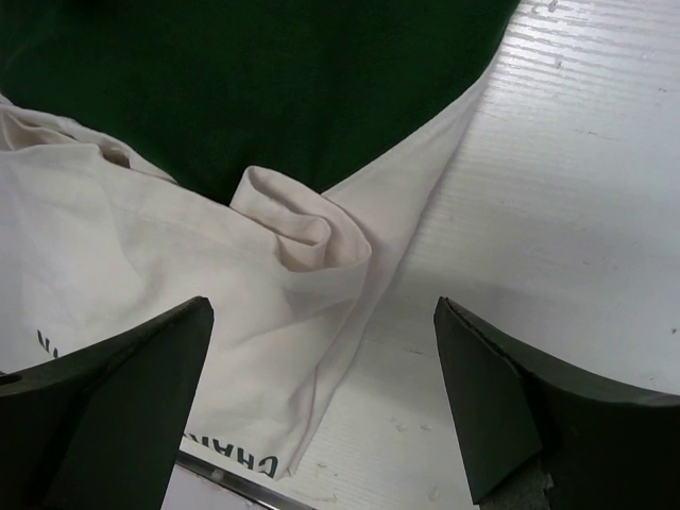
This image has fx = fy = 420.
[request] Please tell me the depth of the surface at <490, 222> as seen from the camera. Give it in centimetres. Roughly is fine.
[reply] 20
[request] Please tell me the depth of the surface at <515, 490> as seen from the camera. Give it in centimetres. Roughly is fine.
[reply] 8
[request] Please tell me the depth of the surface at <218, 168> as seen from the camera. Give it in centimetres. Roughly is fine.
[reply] 22
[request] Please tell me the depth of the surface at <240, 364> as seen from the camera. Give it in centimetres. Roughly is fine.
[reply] 25
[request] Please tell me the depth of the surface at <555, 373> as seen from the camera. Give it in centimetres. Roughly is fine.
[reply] 8
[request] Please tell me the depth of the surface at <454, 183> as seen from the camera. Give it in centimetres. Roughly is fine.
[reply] 20
